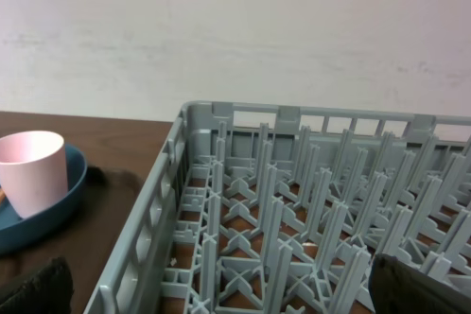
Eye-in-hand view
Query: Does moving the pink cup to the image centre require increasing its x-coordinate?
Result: Yes.
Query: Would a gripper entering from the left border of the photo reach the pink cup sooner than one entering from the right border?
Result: Yes.
